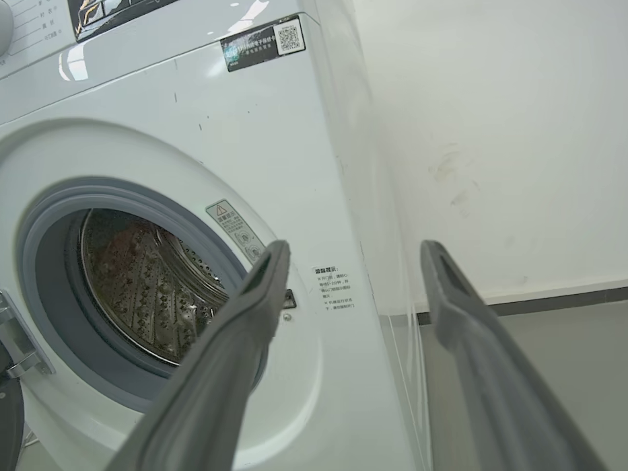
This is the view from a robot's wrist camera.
[INFO] estimated depth of the spot at pixel 110,93: 30.7 centimeters.
[INFO] the spot at pixel 227,151 / the spot at pixel 110,93 distance: 11.7 centimeters.
[INFO] lens-to-spot at pixel 268,54 distance: 26.1 centimeters.
[INFO] the spot at pixel 381,86 z distance from camera: 79.5 centimeters.
[INFO] distance camera to the spot at pixel 230,75: 27.4 centimeters.
[INFO] the spot at pixel 259,407 z distance from camera: 44.2 centimeters.
